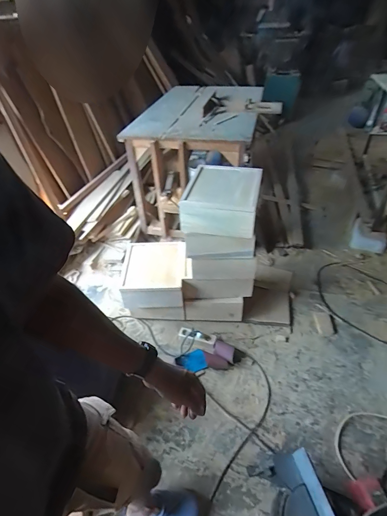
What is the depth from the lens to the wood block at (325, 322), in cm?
168.5
